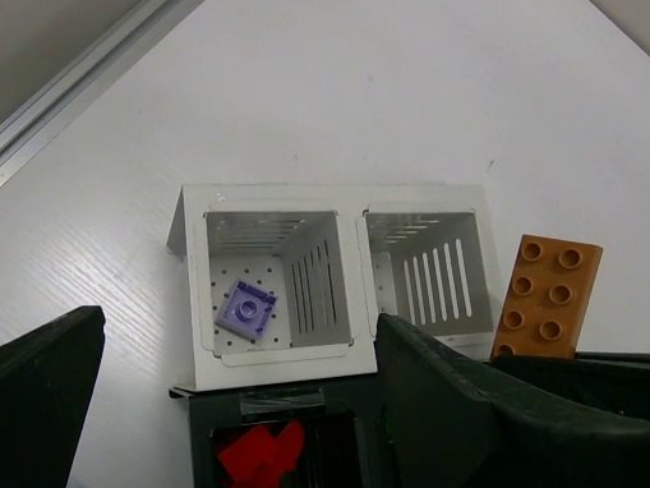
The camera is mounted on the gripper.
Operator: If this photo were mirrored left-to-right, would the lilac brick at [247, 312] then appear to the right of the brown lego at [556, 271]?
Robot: yes
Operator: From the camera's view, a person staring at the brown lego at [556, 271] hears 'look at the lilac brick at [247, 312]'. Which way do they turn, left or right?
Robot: left
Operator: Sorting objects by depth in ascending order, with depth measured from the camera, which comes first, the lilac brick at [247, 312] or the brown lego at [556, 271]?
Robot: the brown lego
